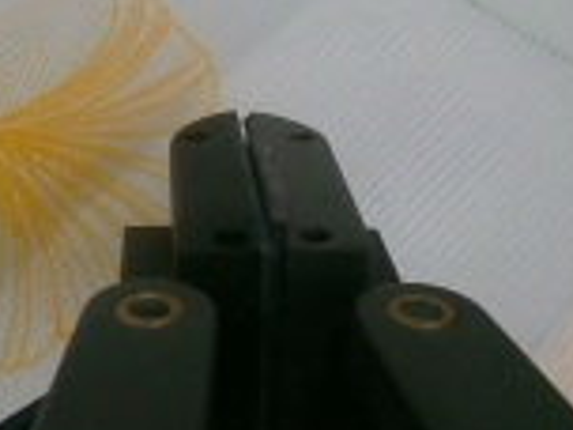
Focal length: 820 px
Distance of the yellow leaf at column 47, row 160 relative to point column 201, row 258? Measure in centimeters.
about 4.9 cm

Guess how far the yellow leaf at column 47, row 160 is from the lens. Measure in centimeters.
about 11.6 cm

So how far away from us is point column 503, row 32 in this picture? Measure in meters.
about 0.134 m

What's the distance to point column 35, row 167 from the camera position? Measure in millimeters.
about 116 mm

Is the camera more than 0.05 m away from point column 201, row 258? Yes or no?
yes

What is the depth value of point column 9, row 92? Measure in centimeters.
about 11.8 cm

